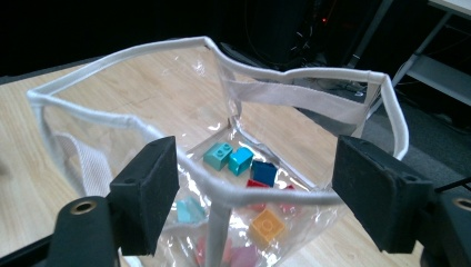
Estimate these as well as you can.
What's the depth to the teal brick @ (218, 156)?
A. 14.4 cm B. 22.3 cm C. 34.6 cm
C.
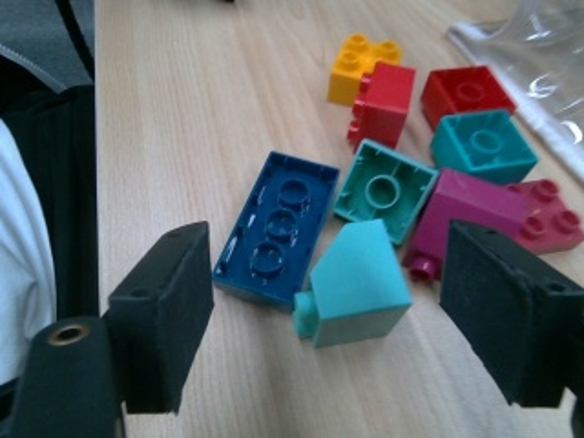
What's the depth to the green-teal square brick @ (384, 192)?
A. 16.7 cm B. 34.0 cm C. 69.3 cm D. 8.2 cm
A.
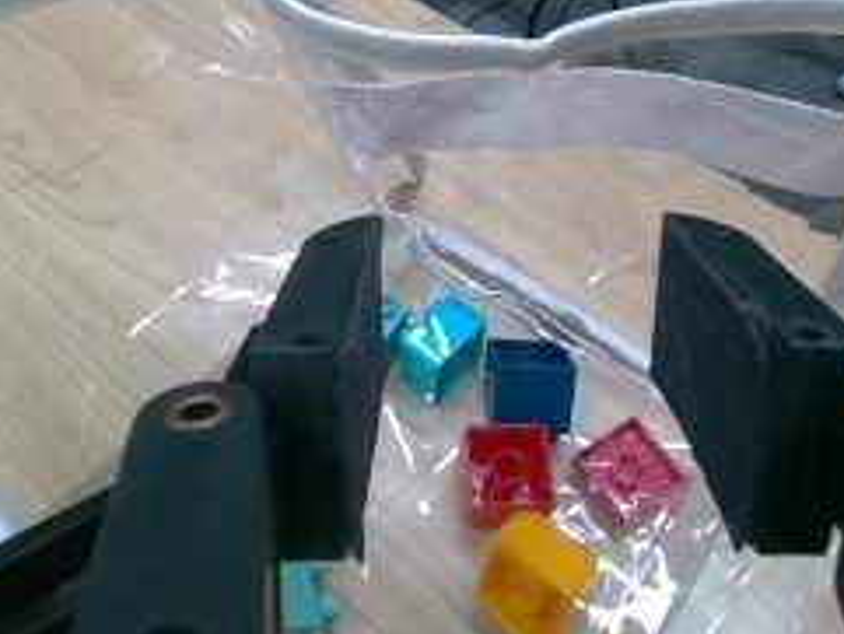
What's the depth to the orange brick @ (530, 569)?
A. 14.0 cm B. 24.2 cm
B.
